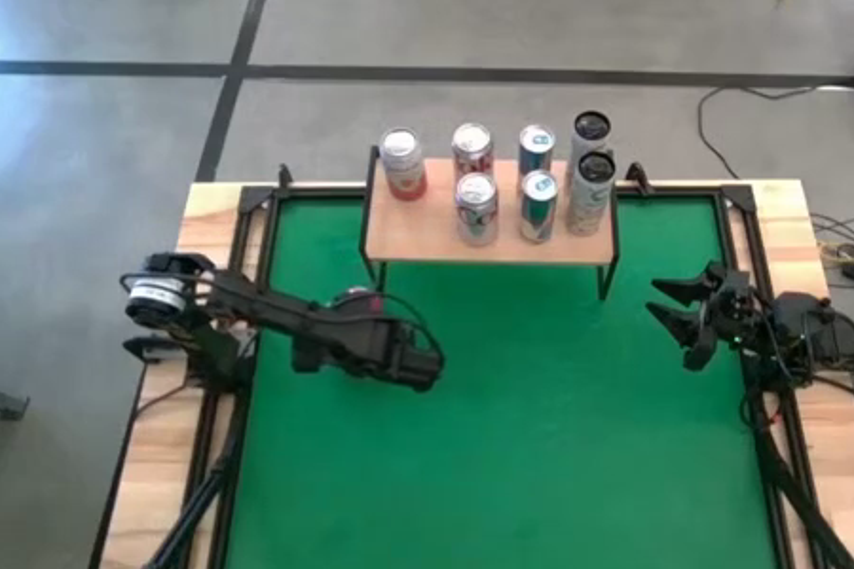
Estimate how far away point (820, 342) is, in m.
0.820
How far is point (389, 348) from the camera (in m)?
0.766
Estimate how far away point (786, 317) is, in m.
0.777
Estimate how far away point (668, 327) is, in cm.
87.1
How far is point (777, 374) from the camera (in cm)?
91.8
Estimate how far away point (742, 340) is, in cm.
85.3
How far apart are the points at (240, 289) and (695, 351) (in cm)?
58.0
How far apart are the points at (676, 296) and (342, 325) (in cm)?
49.9
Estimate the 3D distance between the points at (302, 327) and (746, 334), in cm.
59.8
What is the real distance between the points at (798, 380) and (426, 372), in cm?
56.0
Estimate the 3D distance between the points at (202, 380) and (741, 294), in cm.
78.4
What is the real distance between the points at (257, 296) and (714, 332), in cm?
58.6
